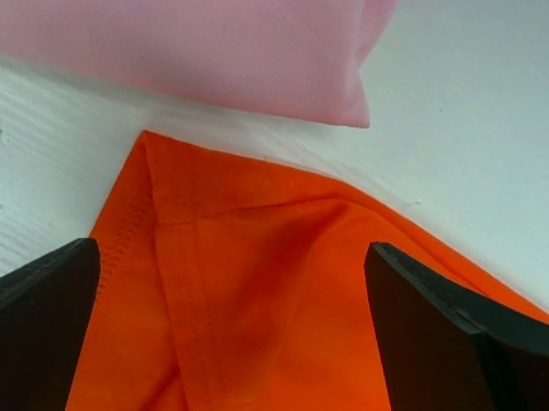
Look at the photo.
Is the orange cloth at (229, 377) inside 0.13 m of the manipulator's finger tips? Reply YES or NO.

YES

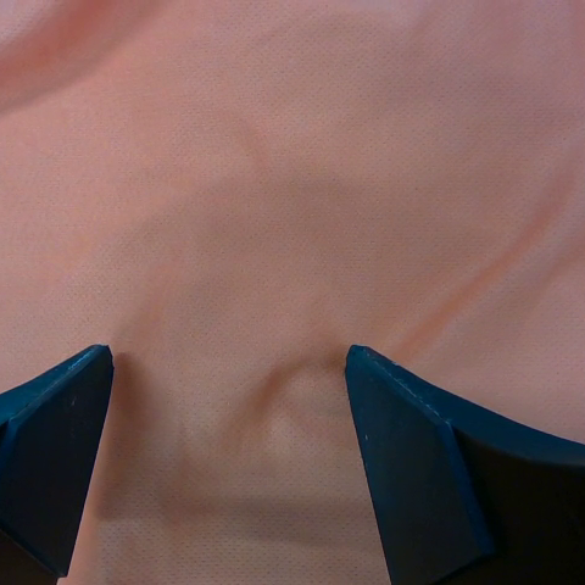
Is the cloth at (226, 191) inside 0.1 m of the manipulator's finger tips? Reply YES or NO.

YES

